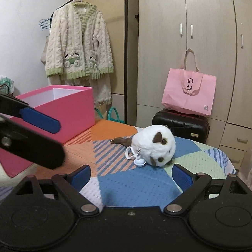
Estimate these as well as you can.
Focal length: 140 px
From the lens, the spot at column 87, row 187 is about 0.209 m away.
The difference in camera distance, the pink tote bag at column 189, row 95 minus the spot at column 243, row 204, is 0.754 m.
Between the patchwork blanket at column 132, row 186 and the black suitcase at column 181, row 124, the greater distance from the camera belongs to the black suitcase.
